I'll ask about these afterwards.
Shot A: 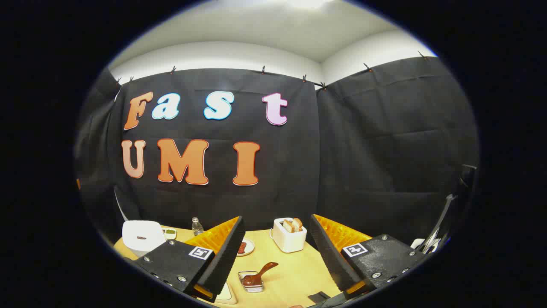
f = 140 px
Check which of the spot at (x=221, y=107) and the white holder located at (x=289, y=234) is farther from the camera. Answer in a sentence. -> That would be the spot at (x=221, y=107).
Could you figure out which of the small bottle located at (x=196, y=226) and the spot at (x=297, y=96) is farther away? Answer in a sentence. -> The more distant is the spot at (x=297, y=96).
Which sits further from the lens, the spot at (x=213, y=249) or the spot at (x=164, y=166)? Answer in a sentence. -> The spot at (x=164, y=166), it's more distant.
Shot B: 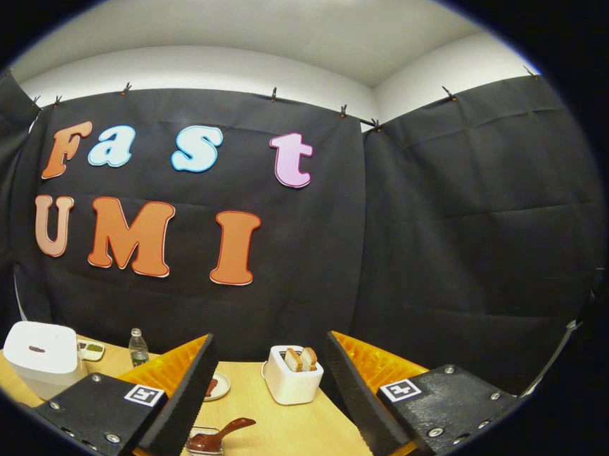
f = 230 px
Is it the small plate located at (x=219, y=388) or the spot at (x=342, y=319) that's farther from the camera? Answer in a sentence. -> My answer is the spot at (x=342, y=319).
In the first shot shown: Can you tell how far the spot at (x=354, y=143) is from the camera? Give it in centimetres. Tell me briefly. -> 79.7 cm from the camera.
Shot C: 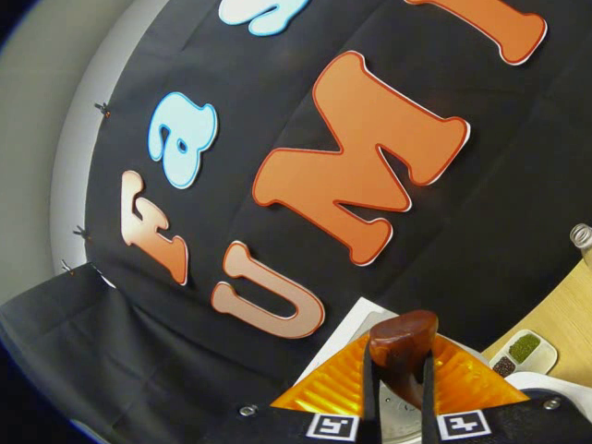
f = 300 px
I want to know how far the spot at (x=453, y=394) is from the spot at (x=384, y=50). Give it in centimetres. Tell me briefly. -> approx 55.9 cm
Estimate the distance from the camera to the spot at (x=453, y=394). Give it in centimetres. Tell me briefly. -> About 7.7 cm from the camera.
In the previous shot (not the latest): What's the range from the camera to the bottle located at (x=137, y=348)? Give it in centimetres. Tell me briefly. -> Around 43.0 cm.
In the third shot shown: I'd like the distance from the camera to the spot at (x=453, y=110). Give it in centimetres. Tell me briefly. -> 42.7 cm from the camera.
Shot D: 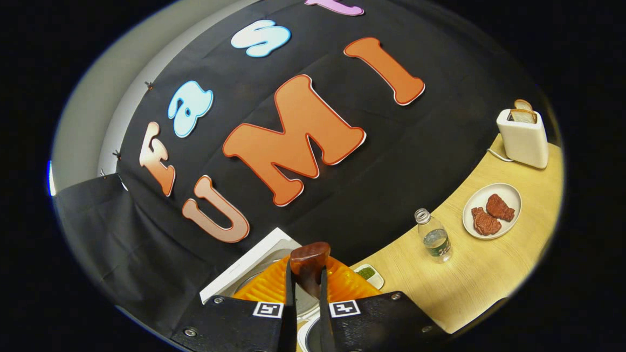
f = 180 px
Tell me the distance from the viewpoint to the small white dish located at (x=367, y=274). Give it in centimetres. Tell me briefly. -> Depth: 48.0 cm.
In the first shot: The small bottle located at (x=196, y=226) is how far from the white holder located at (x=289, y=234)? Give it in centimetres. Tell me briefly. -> Roughly 44.8 cm in a straight line.
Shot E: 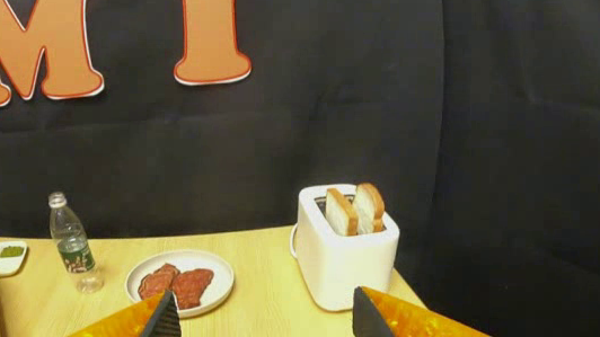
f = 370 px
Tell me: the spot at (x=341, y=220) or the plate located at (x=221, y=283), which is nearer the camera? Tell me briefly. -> Closer: the spot at (x=341, y=220)
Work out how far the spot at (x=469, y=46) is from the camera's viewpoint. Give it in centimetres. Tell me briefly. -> 72.7 cm or so.
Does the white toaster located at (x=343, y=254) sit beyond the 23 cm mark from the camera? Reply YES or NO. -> YES
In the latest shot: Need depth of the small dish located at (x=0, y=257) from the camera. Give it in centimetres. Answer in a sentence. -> It's 61.6 cm away.
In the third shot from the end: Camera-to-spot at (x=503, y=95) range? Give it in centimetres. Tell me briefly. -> 38.0 cm from the camera.
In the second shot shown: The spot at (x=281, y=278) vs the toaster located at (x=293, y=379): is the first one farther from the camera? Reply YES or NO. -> YES
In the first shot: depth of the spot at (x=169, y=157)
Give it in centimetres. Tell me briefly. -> Maybe 66.0 cm.
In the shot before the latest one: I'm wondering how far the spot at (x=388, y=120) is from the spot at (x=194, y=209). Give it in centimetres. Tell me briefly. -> Roughly 81.8 cm in a straight line.
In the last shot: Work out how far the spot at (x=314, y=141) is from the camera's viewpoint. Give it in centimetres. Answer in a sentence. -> I'd estimate 82.4 cm.
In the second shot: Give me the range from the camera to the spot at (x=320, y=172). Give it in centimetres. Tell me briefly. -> Roughly 97.6 cm.
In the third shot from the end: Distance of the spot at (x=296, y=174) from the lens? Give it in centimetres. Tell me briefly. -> Close to 56.7 cm.
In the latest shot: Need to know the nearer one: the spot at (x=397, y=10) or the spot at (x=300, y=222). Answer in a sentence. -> The spot at (x=300, y=222) is closest.
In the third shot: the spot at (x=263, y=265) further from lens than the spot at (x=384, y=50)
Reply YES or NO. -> YES
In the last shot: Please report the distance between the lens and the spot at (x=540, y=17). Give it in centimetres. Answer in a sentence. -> It's about 54.2 cm away.
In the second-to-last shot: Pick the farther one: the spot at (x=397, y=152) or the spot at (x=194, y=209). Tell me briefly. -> The spot at (x=194, y=209), by depth.
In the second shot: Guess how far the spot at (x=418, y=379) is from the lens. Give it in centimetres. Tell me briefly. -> Roughly 6.7 cm.
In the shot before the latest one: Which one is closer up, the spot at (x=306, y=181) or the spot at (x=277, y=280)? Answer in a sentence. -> The spot at (x=277, y=280) is nearer the lens.
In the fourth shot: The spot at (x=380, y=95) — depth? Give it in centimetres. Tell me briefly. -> Maybe 44.2 cm.
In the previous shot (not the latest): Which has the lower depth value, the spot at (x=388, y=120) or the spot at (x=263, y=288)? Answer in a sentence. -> The spot at (x=263, y=288) is the nearer one.
